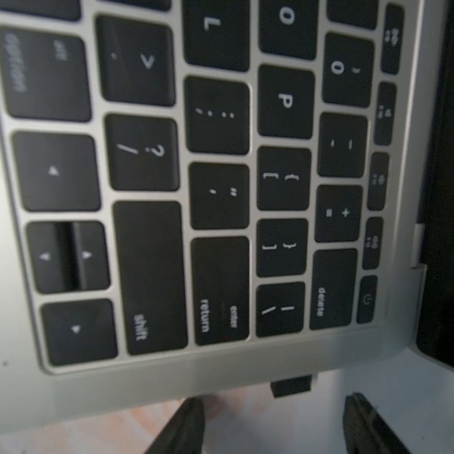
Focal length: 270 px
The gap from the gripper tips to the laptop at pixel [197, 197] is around 70 mm.
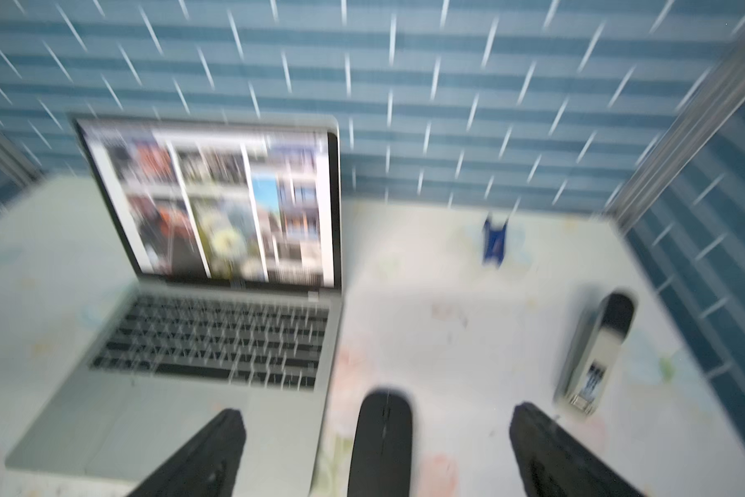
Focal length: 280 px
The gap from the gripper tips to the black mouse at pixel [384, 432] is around 228 mm.
